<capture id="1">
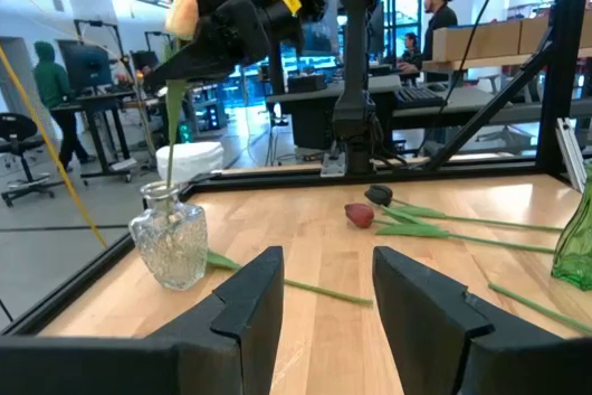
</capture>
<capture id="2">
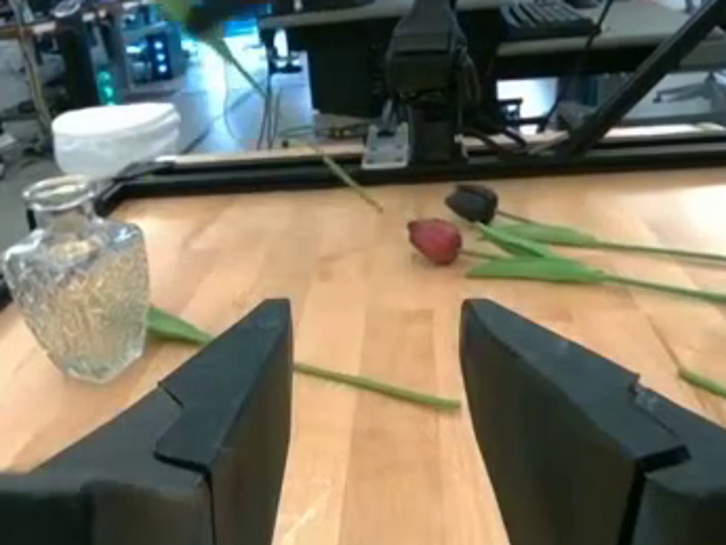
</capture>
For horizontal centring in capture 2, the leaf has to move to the left.
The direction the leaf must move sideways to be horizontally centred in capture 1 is left.
